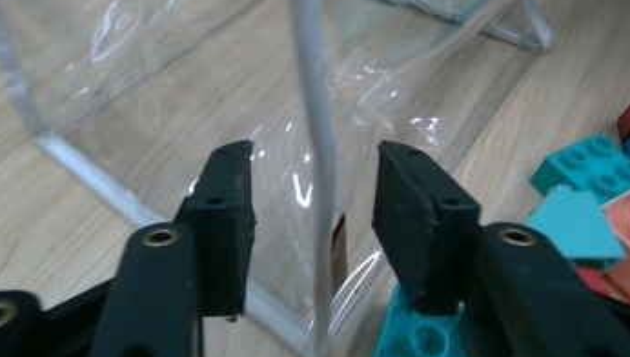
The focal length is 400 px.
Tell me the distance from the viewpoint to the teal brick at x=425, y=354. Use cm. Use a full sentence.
From the lens, the teal brick at x=425, y=354 is about 13.4 cm away.

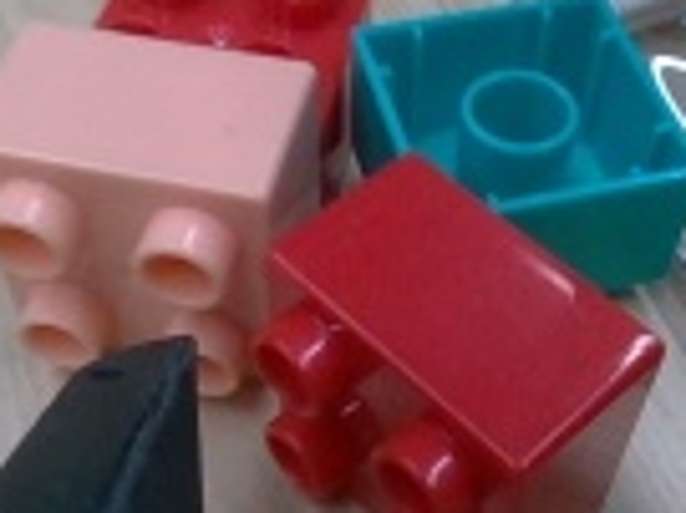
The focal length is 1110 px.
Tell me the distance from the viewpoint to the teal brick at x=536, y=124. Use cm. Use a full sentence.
From the lens, the teal brick at x=536, y=124 is about 12.9 cm away.

